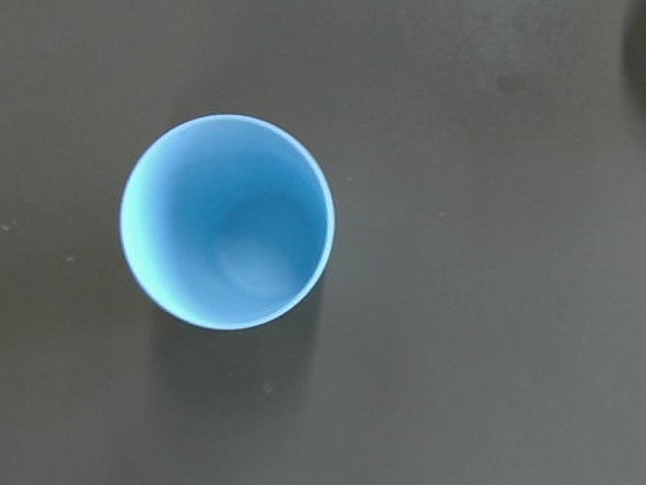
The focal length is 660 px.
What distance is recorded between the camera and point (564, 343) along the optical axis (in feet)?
0.995

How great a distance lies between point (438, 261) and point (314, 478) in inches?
4.67

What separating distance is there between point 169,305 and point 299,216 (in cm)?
9.6

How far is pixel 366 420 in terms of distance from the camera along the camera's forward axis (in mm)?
310

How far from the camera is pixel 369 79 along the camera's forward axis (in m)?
0.325

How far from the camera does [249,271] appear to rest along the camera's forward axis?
0.321 m

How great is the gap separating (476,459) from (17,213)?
9.91 inches

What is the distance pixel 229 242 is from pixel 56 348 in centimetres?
9.9

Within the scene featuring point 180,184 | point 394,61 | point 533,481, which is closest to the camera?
point 180,184

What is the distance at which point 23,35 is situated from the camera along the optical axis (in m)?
0.346

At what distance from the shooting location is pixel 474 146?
0.316 metres

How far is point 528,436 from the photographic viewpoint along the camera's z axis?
30.1cm

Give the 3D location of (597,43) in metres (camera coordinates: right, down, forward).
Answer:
(0.131, -0.095, 0.314)

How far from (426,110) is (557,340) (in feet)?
0.413

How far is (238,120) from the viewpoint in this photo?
244 millimetres

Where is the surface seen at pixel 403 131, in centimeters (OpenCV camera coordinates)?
(3.9, -5.3, 32.1)

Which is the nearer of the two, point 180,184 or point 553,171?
point 180,184

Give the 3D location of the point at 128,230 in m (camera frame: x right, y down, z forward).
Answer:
(-0.070, -0.004, 0.247)

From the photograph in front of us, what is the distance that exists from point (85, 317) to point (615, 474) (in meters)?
0.262

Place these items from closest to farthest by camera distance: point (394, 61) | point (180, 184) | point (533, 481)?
point (180, 184) < point (533, 481) < point (394, 61)

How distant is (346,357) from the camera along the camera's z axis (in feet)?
1.031

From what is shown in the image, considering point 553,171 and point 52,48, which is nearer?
point 553,171
